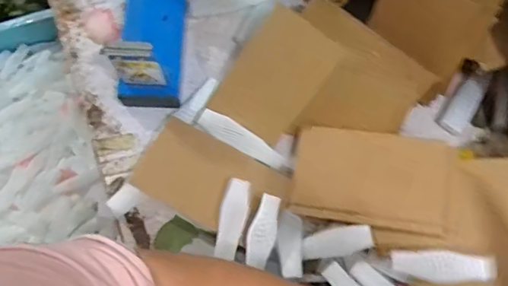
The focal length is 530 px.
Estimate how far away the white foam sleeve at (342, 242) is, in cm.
50.4
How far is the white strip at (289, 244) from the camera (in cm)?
49.1
